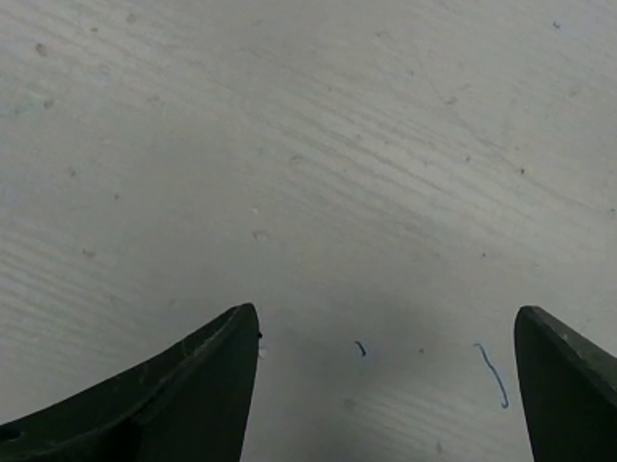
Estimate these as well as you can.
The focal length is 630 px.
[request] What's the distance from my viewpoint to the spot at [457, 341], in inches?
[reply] 7.8 inches
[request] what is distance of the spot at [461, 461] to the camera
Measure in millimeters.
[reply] 198 millimeters
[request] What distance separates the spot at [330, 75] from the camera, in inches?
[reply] 7.6 inches
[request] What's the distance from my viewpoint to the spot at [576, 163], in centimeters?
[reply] 19.8 centimeters
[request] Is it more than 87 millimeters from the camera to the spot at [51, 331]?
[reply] yep
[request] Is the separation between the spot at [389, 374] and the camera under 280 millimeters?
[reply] yep
